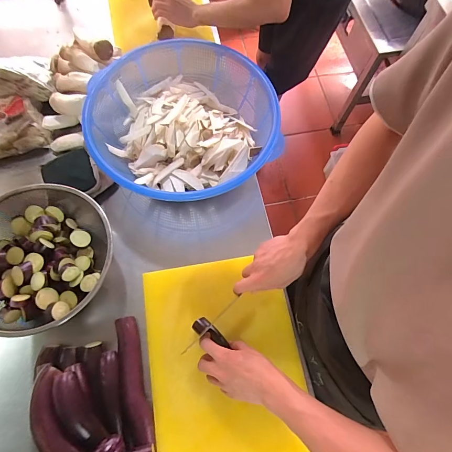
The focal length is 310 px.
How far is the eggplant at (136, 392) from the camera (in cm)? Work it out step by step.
Edge pixels: (127, 317), (140, 451)
Actual size ≈ 26.2 cm
Size in pixels = √((140 - 127)² + (451 - 317)²) = 135 px
Distance = focal length · actual size / size in pixels = 310 · 26.2 / 135 = 60.2 cm
